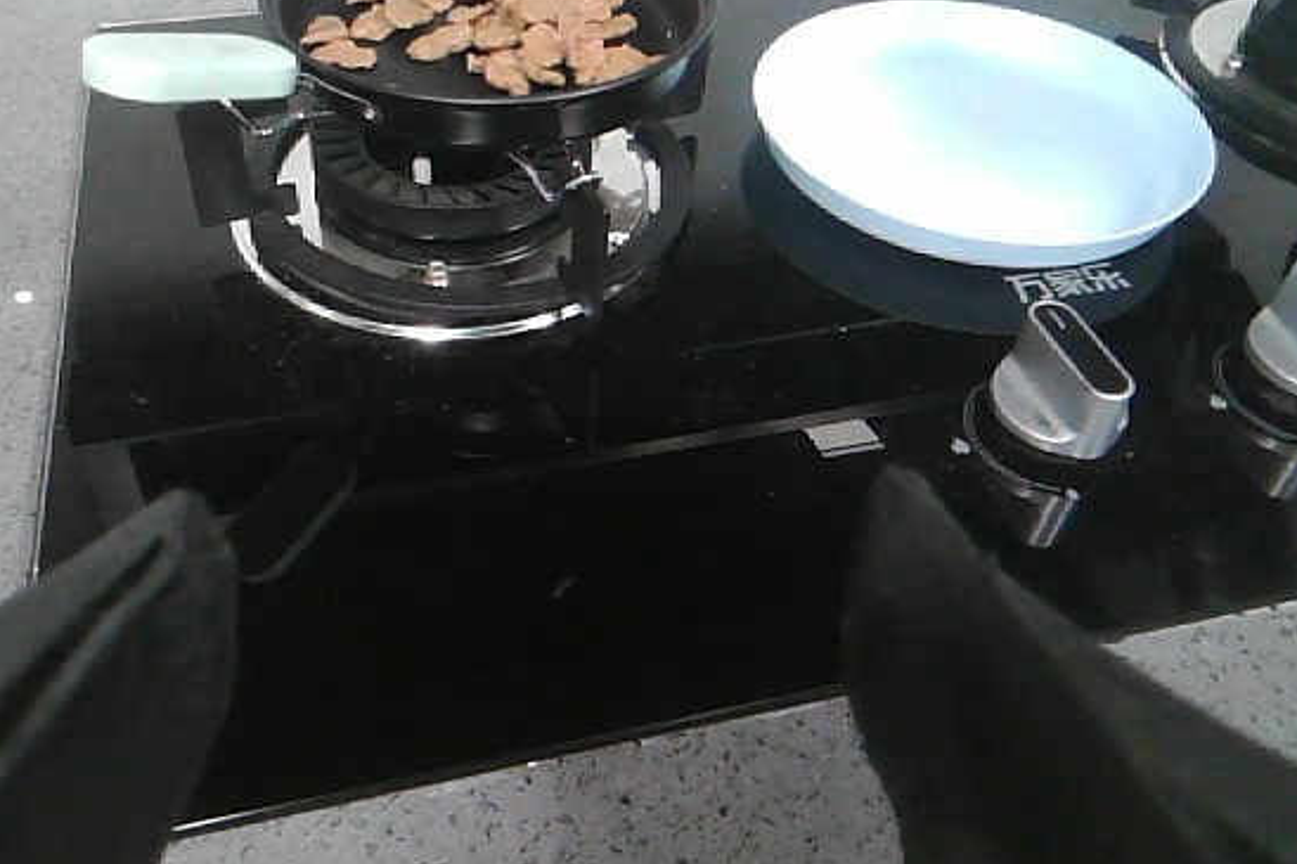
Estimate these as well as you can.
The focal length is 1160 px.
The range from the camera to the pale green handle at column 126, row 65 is 12.4 in.
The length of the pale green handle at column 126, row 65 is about 2.4 in.
